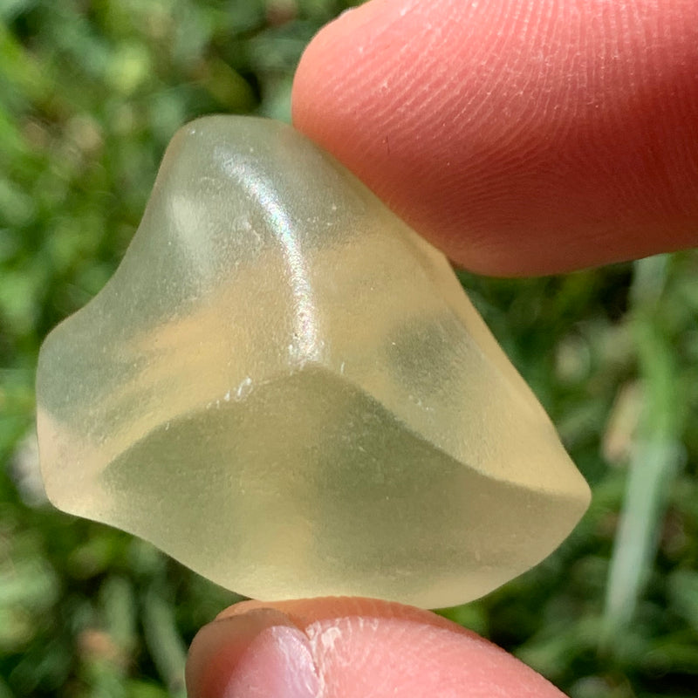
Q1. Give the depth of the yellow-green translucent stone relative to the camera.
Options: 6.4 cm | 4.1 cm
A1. 6.4 cm

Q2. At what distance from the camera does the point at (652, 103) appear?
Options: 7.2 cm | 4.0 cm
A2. 7.2 cm

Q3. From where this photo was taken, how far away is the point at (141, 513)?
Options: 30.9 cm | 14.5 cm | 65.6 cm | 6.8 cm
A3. 6.8 cm

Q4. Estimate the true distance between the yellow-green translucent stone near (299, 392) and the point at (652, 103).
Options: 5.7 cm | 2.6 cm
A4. 2.6 cm

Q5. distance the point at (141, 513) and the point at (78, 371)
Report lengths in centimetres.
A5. 0.9 cm

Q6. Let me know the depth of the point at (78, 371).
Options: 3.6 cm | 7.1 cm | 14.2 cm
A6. 7.1 cm

